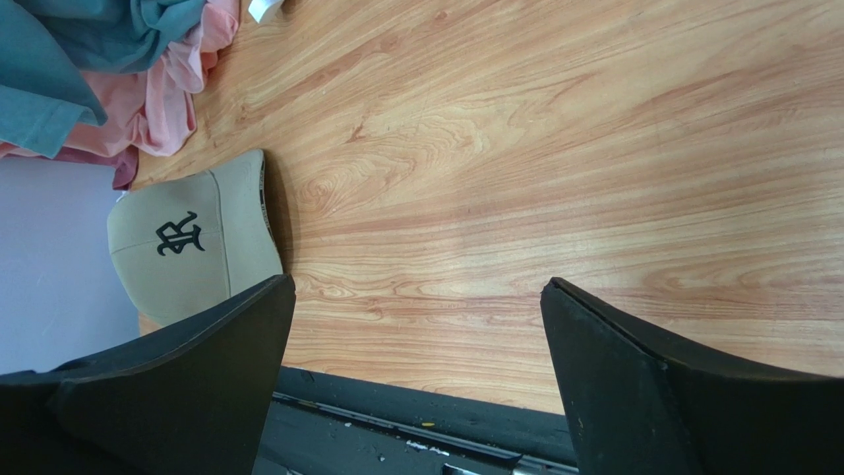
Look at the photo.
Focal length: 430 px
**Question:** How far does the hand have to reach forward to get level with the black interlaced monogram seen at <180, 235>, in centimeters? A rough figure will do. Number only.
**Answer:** 19

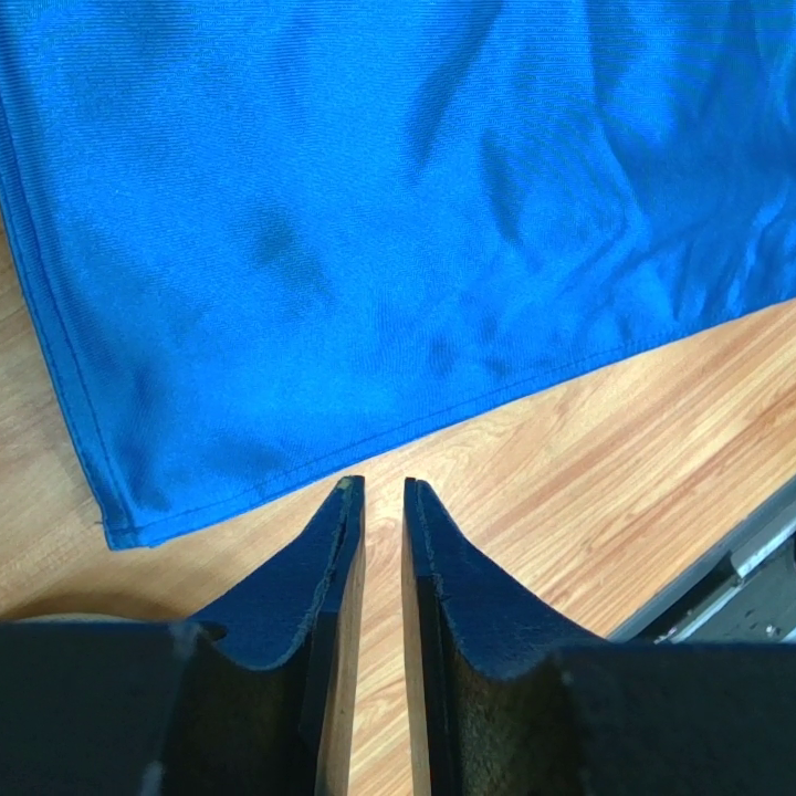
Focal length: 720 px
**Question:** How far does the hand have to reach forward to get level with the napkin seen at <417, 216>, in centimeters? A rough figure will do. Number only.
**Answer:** 8

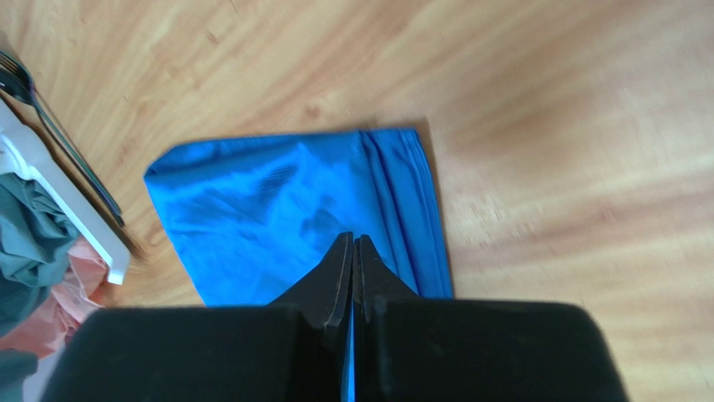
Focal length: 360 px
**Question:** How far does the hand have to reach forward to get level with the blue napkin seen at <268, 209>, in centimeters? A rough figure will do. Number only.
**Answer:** 8

